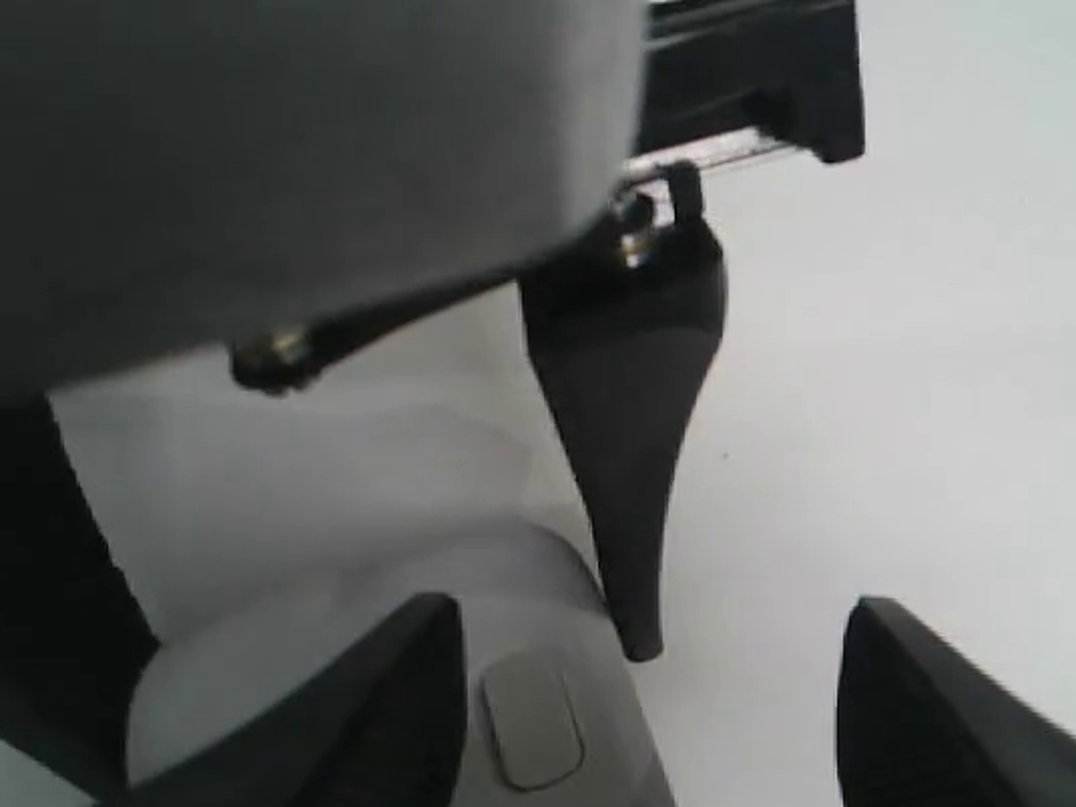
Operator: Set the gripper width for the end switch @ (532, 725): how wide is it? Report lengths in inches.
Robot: about 0.5 inches
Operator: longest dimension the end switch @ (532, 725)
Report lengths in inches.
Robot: about 0.8 inches
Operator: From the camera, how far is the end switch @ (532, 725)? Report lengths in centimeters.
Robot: about 14.5 centimeters
